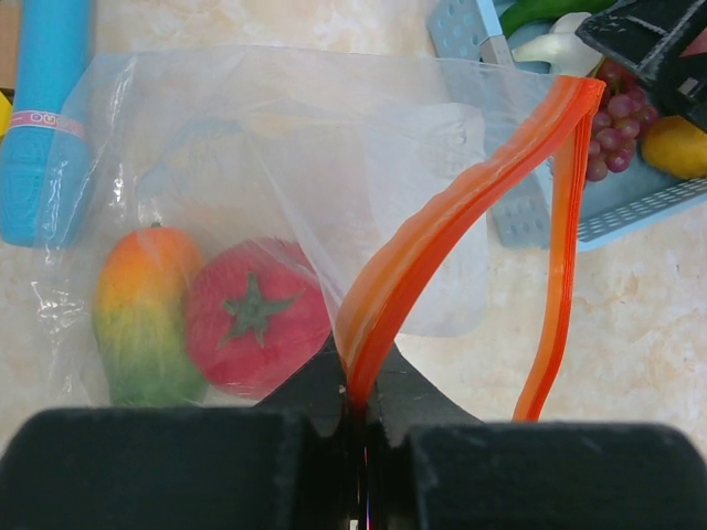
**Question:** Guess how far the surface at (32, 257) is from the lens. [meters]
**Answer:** 0.283 m

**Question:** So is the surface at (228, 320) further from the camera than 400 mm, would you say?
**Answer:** no

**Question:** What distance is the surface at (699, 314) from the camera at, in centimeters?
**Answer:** 43.3 cm

